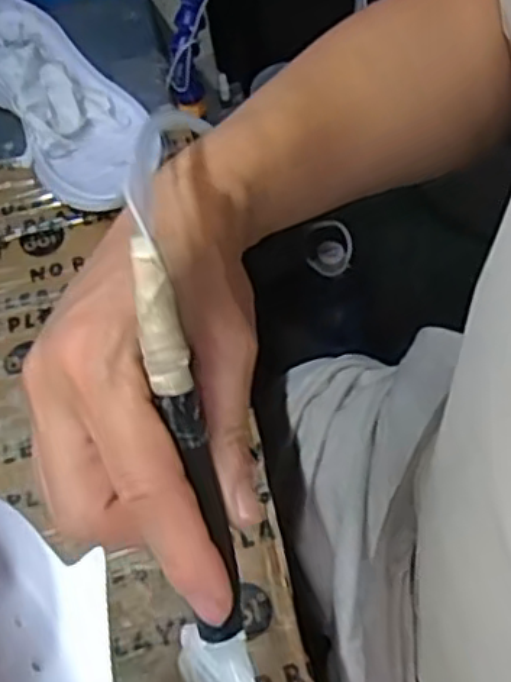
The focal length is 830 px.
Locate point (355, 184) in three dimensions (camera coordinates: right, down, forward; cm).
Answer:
(4.6, -7.2, 37.7)

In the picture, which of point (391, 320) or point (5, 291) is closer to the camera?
point (5, 291)

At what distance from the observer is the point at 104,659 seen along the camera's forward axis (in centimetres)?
32.2

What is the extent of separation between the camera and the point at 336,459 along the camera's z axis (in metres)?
0.60

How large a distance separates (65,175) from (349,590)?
0.38m

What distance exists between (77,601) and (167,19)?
0.66m

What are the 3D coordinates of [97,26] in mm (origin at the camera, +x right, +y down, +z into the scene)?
(-147, -294, 768)

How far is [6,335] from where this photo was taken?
61.1 centimetres

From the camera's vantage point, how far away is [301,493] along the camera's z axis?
24.41 inches

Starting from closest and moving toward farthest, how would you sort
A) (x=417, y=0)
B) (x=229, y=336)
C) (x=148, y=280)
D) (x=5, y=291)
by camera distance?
(x=148, y=280) < (x=229, y=336) < (x=417, y=0) < (x=5, y=291)

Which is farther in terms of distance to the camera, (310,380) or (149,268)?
(310,380)

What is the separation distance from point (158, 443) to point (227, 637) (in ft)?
0.24

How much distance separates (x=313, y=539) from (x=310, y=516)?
16mm

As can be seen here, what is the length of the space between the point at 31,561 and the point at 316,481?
30.4 cm

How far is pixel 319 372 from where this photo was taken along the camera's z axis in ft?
2.16

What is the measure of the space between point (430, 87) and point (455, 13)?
39mm

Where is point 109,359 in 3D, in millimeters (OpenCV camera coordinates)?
(-44, 5, 256)

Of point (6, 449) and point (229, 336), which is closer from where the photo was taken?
point (229, 336)

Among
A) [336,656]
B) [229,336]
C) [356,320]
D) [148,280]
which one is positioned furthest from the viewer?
[356,320]

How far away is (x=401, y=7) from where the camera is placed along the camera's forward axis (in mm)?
377

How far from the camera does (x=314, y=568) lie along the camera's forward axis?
1.988ft

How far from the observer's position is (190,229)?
29.8 centimetres

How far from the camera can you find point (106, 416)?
25.5 cm
